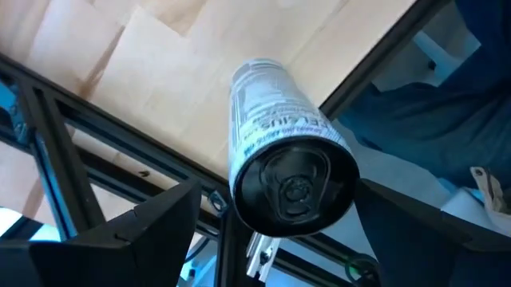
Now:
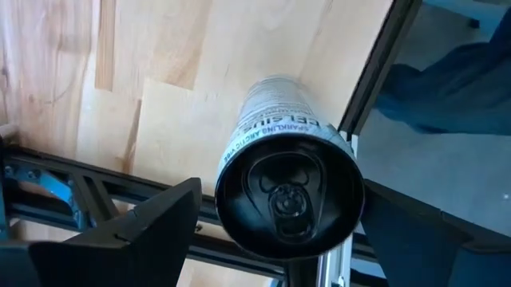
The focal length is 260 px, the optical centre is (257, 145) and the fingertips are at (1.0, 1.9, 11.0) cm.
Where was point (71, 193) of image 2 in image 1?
[15, 101]
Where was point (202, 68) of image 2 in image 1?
[200, 20]
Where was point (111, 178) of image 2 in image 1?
[65, 98]
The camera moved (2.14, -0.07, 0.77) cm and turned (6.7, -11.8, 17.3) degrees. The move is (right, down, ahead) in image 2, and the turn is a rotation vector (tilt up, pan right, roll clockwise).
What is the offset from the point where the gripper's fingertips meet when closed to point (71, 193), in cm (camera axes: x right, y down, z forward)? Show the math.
In image 1: (15, 101)
Lens distortion: small
Without the rotation = (15, 101) rotated by (-6.7, 11.8, -17.3) degrees = (101, 191)
Shift in x = 101 − 71 = 30 px
Pixels from centre = 101 − 257 = -156 px
Depth = (focal length × move right − pixels from centre × move ahead) ÷ shift = (260 × 2.14 − (-156) × 0.77) ÷ 30 = (556.4 − (-120.12)) ÷ 30 = 676.52 ÷ 30 = 22.6 cm
Right of the camera ≈ -16.4 cm
Down from the camera ≈ 4.2 cm
From the fingertips = (right, down, depth) − fingertips = (-16.4, 4.2, 22.6) − (1.0, 1.9, 11.0) = (-17.4, 2.3, 11.6) cm
Would closing now pinch that exact spot? no
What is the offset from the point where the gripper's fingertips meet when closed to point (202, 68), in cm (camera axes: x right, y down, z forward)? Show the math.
In image 1: (200, 20)
Lens distortion: small
Without the rotation = (200, 20) rotated by (-6.7, 11.8, -17.3) degrees = (228, 72)
Shift in x = 228 − 202 = 26 px
Pixels from centre = 228 − 257 = -29 px
Depth = (focal length × move right − pixels from centre × move ahead) ÷ shift = (260 × 2.14 − (-29) × 0.77) ÷ 26 = (556.4 − (-22.33)) ÷ 26 = 578.73 ÷ 26 = 22.3 cm
Right of the camera = (x − centre x) × depth ÷ focal length = (202 − 257) × 22.3 ÷ 260 = -4.7 cm
Down from the camera = (y − centre y) × depth ÷ focal length = (68 − 145) × 22.3 ÷ 260 = -6.6 cm
From the fingertips = (right, down, depth) − fingertips = (-4.7, -6.6, 22.3) − (1.0, 1.9, 11.0) = (-5.7, -8.5, 11.3) cm
Would closing now pinch that exact spot? no
